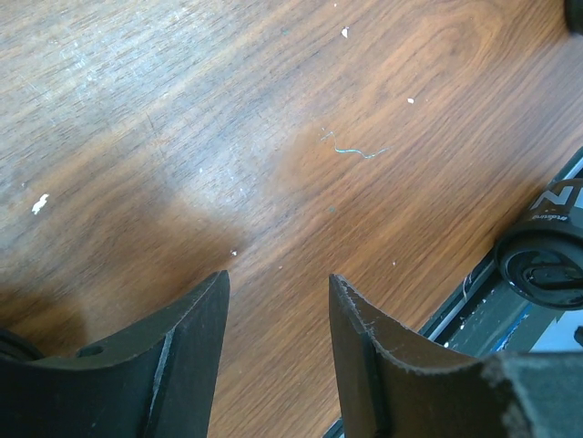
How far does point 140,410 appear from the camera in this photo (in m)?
0.063

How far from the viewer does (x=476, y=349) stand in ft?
1.078

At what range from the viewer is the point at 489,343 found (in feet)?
1.105

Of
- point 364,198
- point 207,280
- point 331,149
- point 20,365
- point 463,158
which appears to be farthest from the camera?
point 463,158

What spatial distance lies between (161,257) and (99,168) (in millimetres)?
49

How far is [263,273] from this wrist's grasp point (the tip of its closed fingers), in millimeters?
54

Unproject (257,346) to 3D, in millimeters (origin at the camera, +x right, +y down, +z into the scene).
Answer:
(-24, 73, 208)

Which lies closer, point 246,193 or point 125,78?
point 125,78

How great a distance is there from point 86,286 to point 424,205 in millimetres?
217

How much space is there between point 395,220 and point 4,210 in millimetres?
213

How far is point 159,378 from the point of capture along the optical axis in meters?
0.072

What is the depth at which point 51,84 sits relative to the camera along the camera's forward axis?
0.450ft

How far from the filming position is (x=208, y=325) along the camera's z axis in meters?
0.111

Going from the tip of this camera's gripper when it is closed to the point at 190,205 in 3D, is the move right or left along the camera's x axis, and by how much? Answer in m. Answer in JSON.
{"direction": "left", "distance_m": 0.044}

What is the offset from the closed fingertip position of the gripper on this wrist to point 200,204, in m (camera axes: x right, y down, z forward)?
(-0.040, -0.033, 0.028)

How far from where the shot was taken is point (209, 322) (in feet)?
0.375

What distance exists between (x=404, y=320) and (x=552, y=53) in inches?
10.47

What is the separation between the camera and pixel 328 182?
212mm

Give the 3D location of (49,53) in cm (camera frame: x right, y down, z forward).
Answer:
(-9.5, -6.5, 13.5)

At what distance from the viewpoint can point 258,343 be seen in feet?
0.683

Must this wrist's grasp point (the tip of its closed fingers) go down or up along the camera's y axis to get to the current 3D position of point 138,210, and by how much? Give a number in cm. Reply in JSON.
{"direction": "up", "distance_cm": 3.0}

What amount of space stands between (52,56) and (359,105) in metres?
0.153

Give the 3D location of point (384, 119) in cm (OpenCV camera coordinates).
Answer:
(5.5, -6.5, 22.5)

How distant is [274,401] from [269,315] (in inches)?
2.35

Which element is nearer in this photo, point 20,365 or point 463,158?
point 20,365

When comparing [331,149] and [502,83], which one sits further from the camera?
[502,83]

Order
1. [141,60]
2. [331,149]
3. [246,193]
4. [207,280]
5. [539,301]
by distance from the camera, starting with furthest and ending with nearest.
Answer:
[539,301], [331,149], [246,193], [141,60], [207,280]
